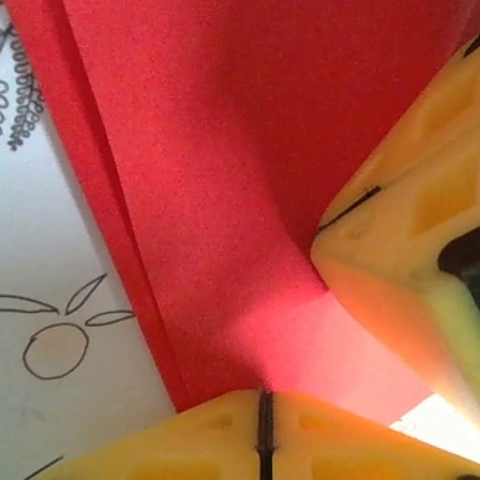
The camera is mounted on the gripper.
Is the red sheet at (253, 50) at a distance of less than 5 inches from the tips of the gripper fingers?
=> yes
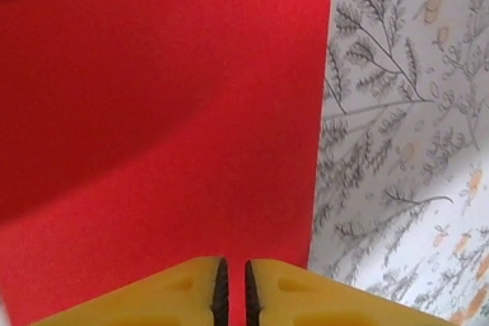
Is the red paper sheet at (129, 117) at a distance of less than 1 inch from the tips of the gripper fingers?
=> no
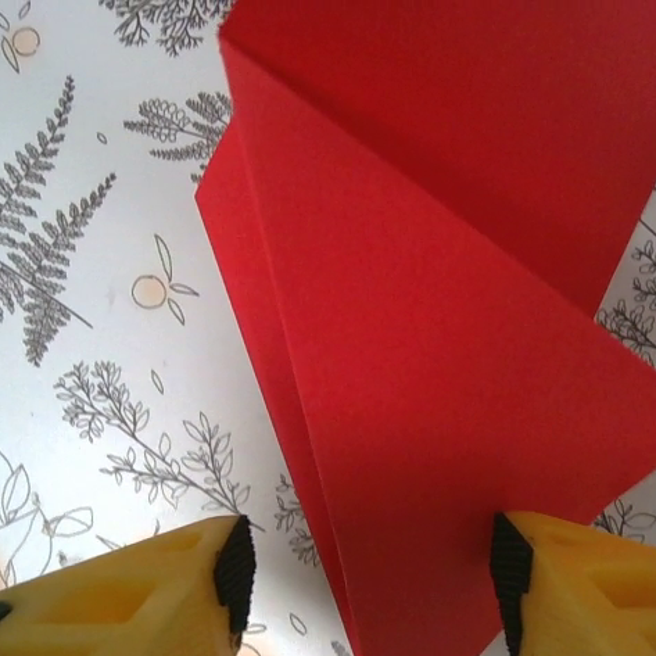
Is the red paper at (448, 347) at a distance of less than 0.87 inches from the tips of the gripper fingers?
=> no
